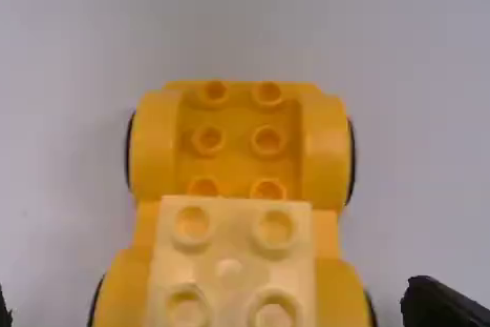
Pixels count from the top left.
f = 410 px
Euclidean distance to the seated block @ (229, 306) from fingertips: 19 millimetres
